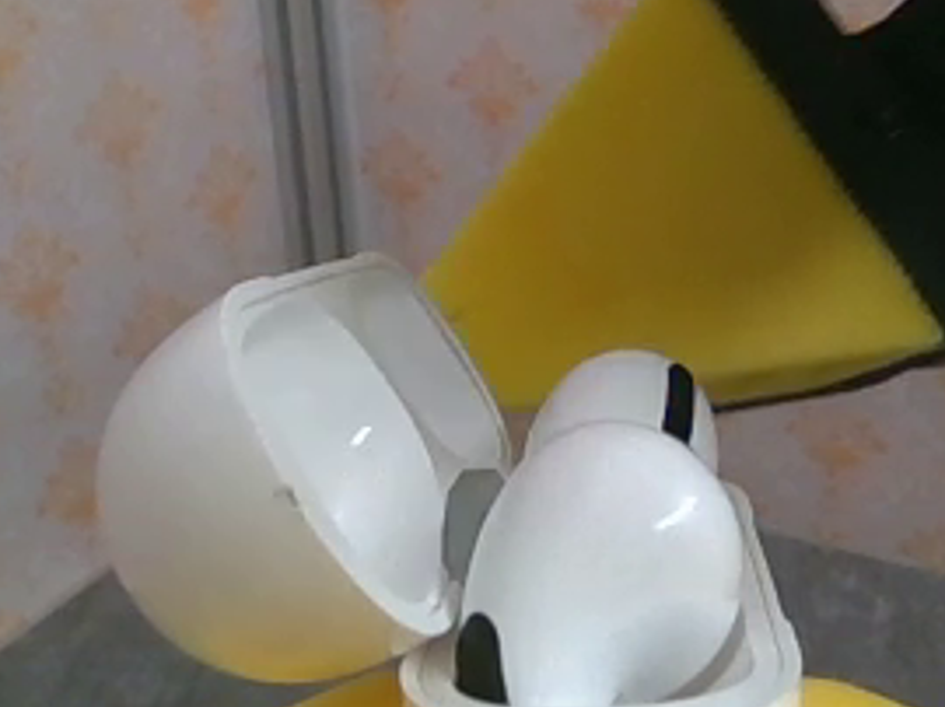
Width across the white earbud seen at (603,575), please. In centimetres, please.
1.4 centimeters.
